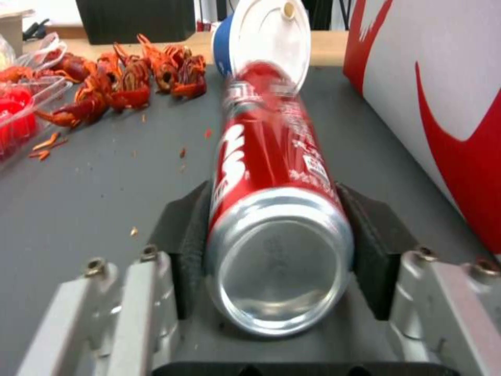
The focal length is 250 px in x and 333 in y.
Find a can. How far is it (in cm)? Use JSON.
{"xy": [279, 255], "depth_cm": 9.3}
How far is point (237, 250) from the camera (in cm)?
9.1
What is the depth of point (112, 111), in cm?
28.4
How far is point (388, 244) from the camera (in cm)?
8.5
